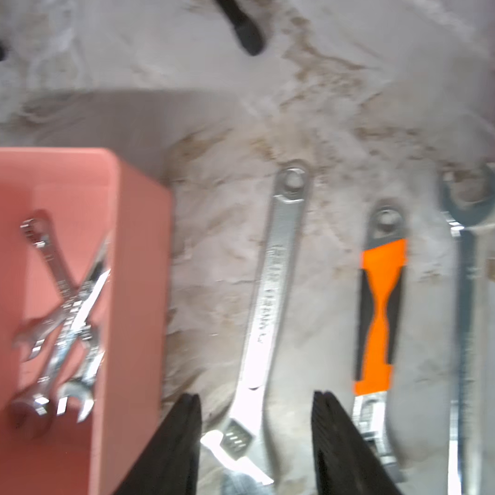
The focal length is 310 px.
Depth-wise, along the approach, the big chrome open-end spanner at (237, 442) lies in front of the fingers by 7.8 centimeters.
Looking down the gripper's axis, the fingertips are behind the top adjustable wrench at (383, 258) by 11.8 centimeters.
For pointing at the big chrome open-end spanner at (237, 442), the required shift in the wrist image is down.
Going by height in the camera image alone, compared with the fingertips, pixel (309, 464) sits lower.
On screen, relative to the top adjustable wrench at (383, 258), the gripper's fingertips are lower.
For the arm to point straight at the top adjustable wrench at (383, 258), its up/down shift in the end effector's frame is 2.1 centimeters down.
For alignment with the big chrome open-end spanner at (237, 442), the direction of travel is left.
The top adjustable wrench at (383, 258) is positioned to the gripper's right.
